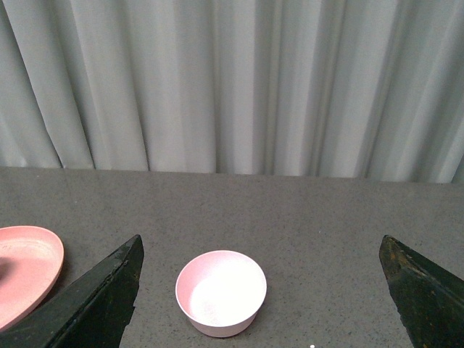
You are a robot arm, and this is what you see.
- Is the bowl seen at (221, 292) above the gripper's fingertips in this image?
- no
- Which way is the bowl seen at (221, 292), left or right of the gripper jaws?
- left
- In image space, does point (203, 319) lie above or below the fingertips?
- below
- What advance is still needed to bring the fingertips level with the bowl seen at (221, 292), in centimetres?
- 20.7cm
